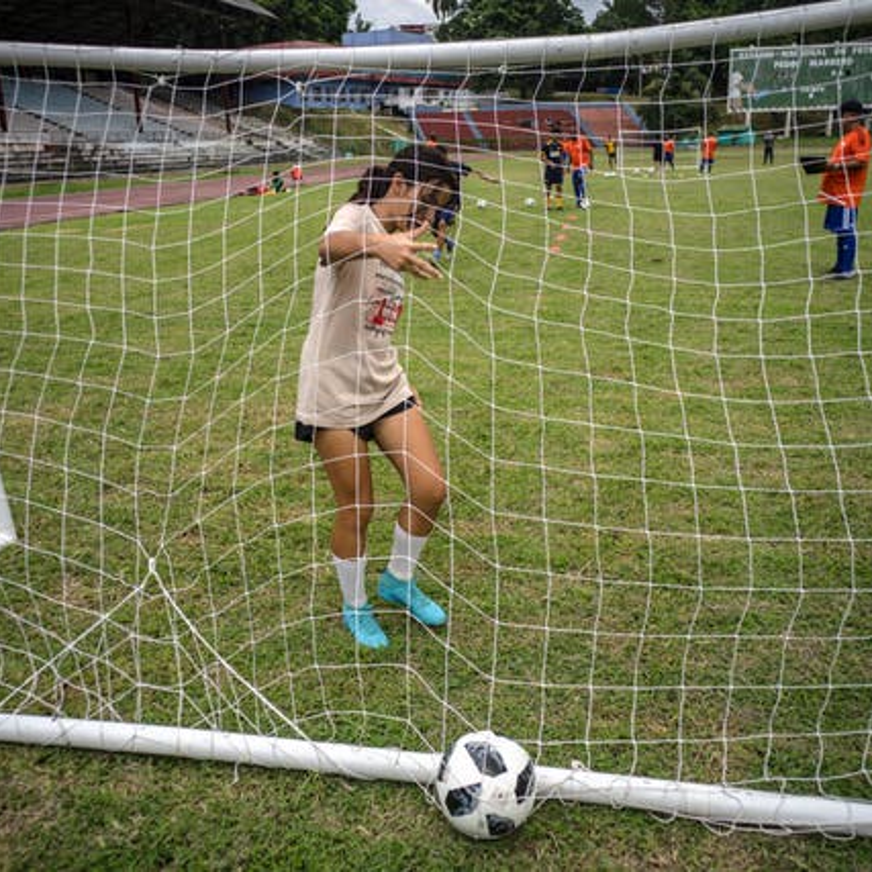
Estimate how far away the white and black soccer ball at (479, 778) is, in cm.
202.3
